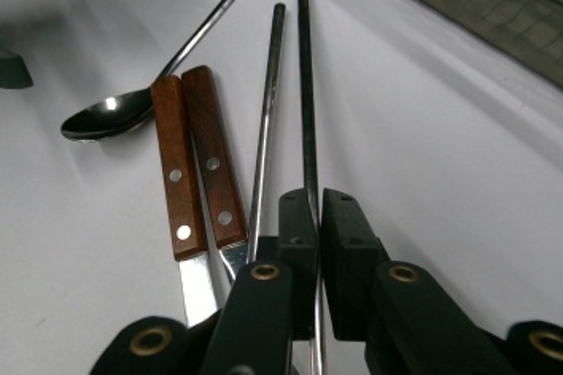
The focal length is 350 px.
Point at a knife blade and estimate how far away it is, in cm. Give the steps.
Pixel: (180, 172)
Edges: (167, 203), (199, 198)
Apparent size = sqrt((199 - 167)**2 + (203 - 198)**2) = 32 px
Physical size ~ 1.4 cm
Distance = focal length * physical size / apparent size = 350 * 1.4 / 32 = 15.3 cm
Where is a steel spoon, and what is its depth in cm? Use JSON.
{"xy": [116, 115], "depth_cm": 17.2}
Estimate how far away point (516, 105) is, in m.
0.147
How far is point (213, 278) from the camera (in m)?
0.141
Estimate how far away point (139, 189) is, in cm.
16.7
